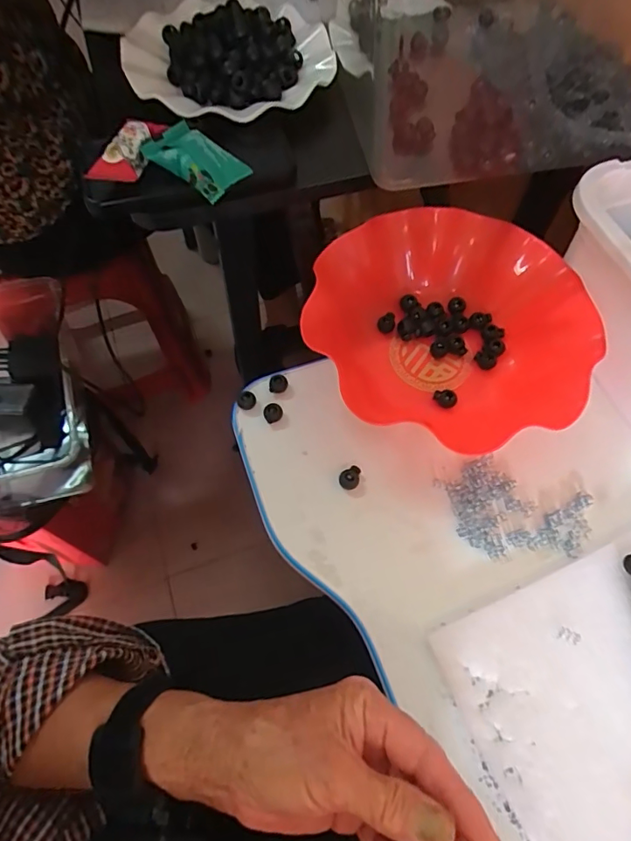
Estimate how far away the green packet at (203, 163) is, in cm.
38.0
